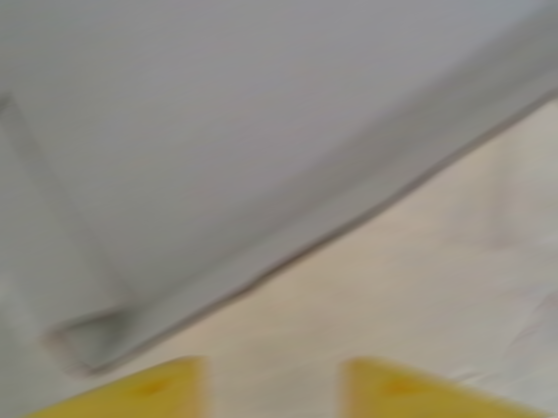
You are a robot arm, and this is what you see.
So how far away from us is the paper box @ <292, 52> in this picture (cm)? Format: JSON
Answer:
{"value_cm": 13.4}
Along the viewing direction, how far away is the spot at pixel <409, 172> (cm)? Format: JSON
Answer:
{"value_cm": 13.0}
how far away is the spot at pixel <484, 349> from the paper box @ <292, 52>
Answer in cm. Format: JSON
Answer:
{"value_cm": 8.2}
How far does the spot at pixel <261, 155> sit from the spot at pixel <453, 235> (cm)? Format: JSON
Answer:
{"value_cm": 4.8}
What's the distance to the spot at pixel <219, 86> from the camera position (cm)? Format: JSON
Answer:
{"value_cm": 13.4}
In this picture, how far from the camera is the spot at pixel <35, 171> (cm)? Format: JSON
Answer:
{"value_cm": 13.5}
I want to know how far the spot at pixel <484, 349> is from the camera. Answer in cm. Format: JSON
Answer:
{"value_cm": 12.5}
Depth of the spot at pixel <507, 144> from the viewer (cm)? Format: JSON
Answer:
{"value_cm": 12.9}
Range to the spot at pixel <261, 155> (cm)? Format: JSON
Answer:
{"value_cm": 13.2}
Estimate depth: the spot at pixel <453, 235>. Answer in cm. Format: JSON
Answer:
{"value_cm": 12.8}
